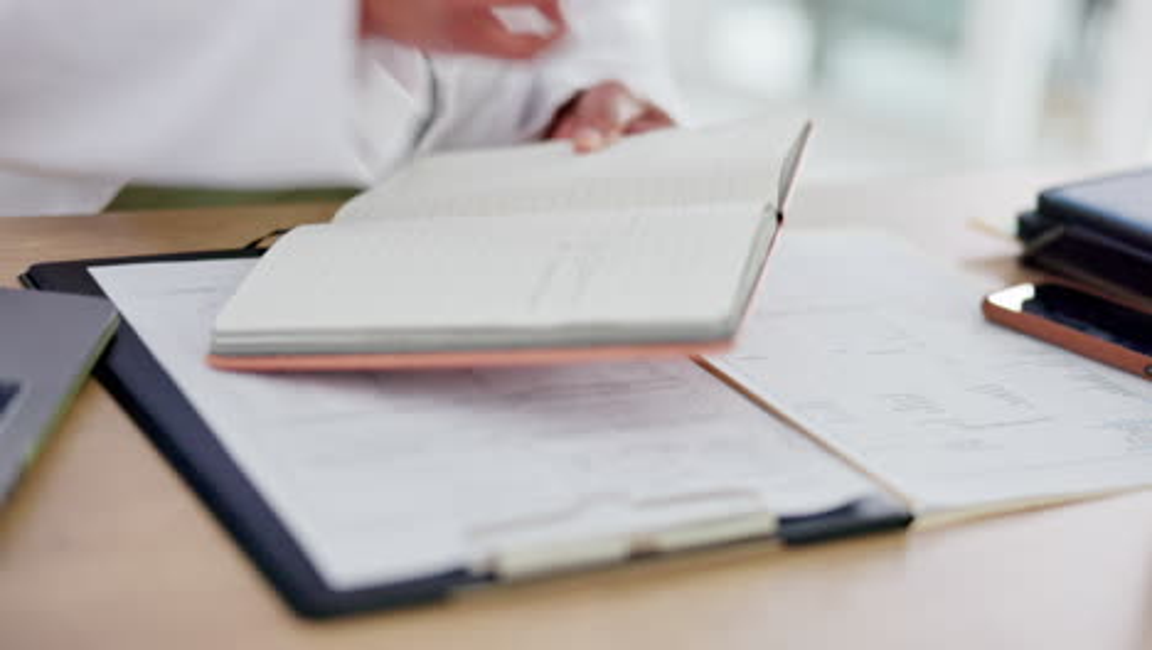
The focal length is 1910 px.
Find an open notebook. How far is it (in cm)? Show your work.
Position in the image: (528, 259)
Edge pixels: (217, 318), (784, 205)
Span in pixels = √((784 - 217)² + (318 - 205)²) = 578 px
Physical span ≈ 23.8 cm
Depth = focal length × physical span / span in pixels = 1910 × 23.8 / 578 = 78.6 cm
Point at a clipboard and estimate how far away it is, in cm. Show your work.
Position in the image: (264, 520)
Edge pixels: (20, 276), (899, 528)
Span in pixels = √((899 - 20)² + (528 - 276)²) = 914 px
Physical span ≈ 33.2 cm
Depth = focal length × physical span / span in pixels = 1910 × 33.2 / 914 = 69.4 cm
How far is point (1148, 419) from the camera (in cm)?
80.4
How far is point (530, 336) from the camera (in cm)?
71.8
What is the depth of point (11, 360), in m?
0.736
